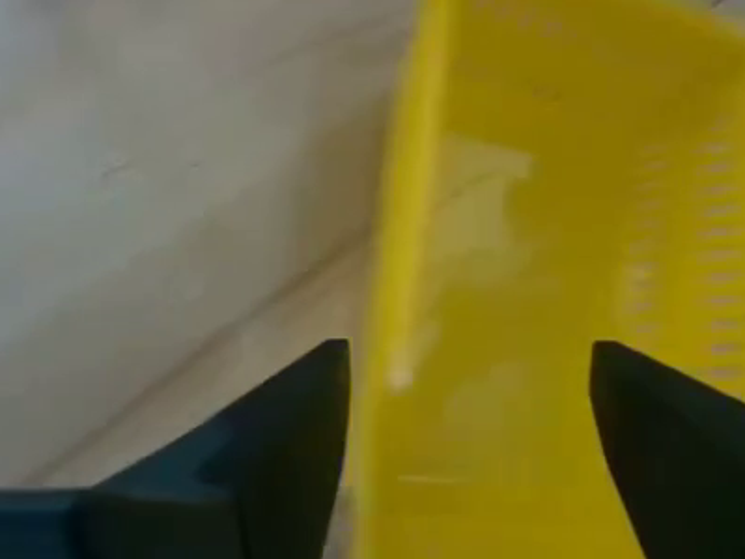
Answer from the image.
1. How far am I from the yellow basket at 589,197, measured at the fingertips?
127 mm.
